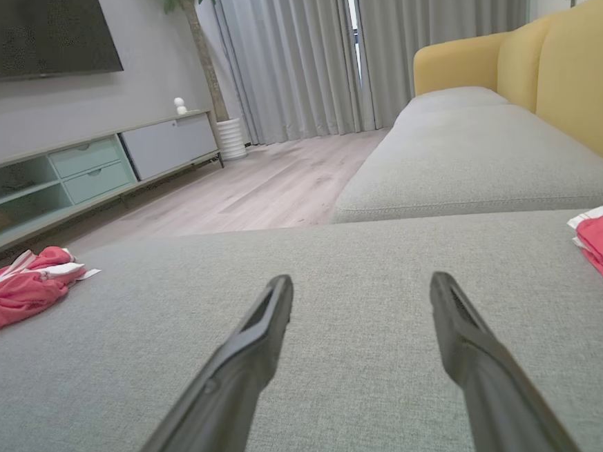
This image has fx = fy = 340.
If I'm looking through this camera, how far away is the TV cabinet at x=52, y=181? (in metres)
approximately 2.06 metres

Please tell me the depth of the point at x=424, y=90 as seen from the camera. (in metres)
approximately 2.63 metres

what depth is the point at x=516, y=160 at
(in metres)
approximately 0.62 metres

Depth reading at the point at x=336, y=192? (in metres)
approximately 1.92 metres

Guess how far the point at x=137, y=160 is from the lens. (in metres)
approximately 2.48 metres

Estimate, in the real 3D scene, the distance from the point at x=325, y=51 to the TV cabinet at x=52, y=181. (in metres)
approximately 2.71 metres

